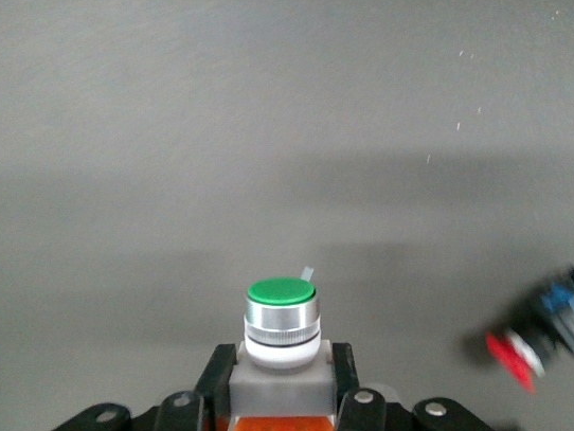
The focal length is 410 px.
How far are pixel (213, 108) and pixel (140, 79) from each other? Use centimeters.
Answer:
4.4 centimeters
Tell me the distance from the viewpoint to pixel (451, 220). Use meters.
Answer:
0.255 meters
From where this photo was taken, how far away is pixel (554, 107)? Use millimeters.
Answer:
235 millimeters
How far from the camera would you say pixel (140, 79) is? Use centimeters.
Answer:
24.1 centimeters
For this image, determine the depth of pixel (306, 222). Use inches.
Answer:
10.2 inches
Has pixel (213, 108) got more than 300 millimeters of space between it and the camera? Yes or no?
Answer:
No
